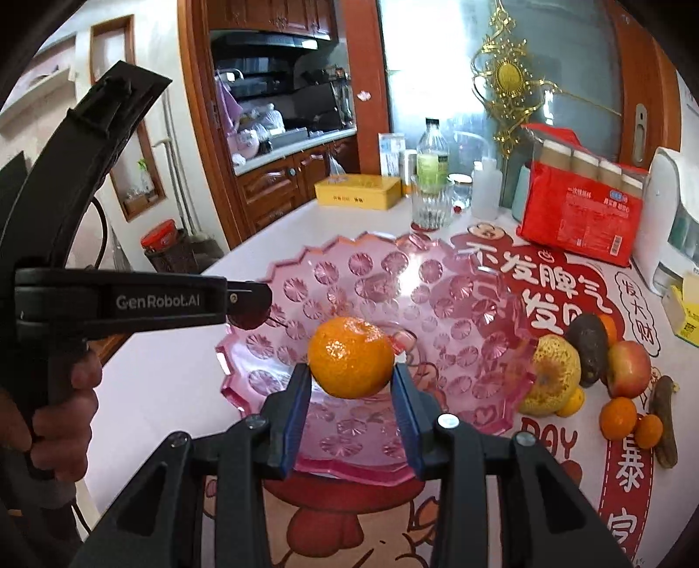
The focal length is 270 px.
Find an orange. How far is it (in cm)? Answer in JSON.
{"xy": [350, 356], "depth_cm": 10.8}
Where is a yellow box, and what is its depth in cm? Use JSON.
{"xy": [358, 190], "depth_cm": 54.8}
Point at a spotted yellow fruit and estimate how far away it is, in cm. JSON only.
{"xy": [551, 376], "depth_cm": 16.2}
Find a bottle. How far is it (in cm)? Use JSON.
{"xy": [433, 162], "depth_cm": 49.2}
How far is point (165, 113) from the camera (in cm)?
82.3
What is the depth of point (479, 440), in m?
0.064
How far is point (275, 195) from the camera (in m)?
1.427
